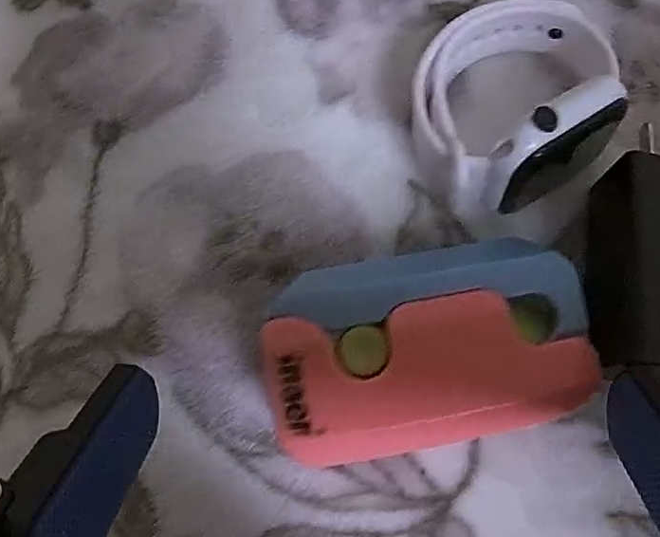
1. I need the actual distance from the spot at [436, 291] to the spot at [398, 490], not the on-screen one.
4.9 centimeters.
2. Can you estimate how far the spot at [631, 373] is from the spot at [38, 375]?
13.8 centimeters.
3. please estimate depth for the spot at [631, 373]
10.3 centimeters.
